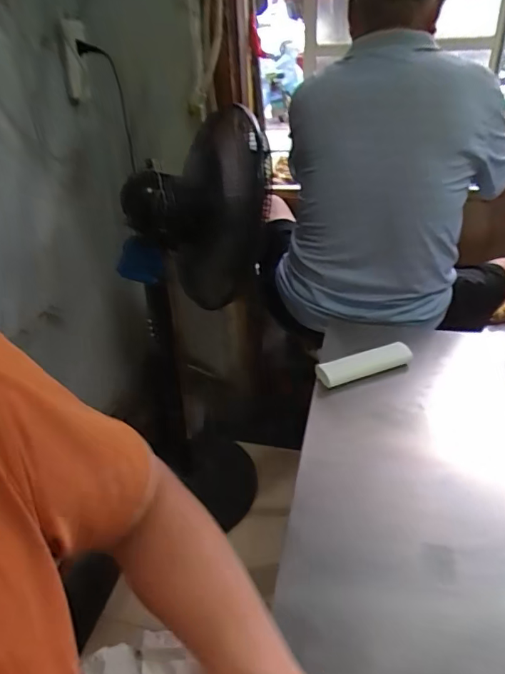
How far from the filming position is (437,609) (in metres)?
0.486

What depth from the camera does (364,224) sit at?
93.6 cm

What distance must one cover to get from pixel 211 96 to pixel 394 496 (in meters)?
1.338

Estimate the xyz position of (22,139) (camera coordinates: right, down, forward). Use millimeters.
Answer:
(-485, -416, 1011)

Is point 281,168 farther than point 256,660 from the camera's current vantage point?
Yes

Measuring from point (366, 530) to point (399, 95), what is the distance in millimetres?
747

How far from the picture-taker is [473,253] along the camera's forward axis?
1511 mm

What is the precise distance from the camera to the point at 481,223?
4.580ft

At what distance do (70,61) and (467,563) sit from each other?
1.195m

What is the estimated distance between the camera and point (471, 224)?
4.607 feet

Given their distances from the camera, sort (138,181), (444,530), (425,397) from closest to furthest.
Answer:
(444,530)
(425,397)
(138,181)

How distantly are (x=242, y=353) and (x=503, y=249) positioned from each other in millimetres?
927

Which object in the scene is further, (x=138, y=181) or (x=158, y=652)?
(x=138, y=181)

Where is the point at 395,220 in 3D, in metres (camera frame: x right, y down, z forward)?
(0.273, -0.221, 0.915)

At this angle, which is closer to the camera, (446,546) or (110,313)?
(446,546)

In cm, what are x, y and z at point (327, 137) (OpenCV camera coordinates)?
(15.6, -41.4, 99.5)

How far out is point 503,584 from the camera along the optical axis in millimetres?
501

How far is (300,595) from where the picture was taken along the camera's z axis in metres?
0.503

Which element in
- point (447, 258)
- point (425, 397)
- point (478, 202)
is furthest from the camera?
point (478, 202)

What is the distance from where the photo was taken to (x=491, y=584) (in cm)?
50.2

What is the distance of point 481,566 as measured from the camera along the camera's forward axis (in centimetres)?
51.8

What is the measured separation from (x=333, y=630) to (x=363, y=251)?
26.94 inches

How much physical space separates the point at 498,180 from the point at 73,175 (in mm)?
946
